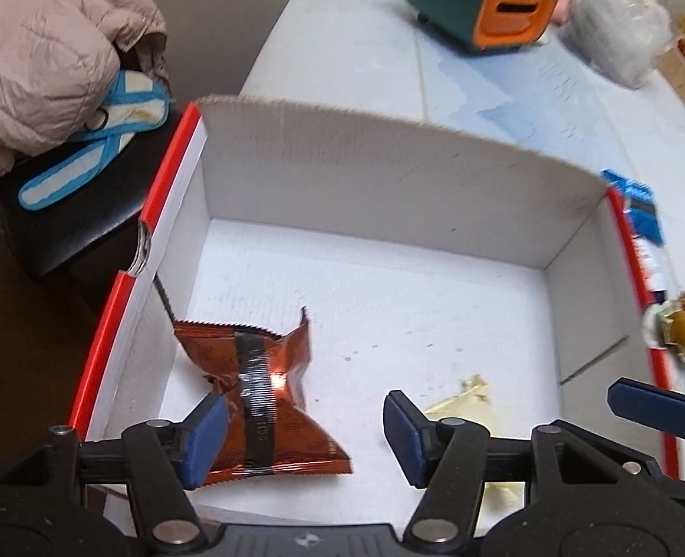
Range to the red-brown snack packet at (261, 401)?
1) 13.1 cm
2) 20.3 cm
2)
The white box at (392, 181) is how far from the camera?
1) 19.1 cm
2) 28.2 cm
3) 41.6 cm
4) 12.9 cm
2)
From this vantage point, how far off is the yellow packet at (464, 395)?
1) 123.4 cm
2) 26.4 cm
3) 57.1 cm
2)
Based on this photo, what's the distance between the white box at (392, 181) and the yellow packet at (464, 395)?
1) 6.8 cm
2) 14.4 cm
2)
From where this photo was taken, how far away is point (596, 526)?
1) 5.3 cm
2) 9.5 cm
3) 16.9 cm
1)
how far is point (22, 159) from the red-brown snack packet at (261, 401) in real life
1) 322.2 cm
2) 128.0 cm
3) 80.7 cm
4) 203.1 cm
3)
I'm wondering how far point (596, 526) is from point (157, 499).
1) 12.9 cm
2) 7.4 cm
2)
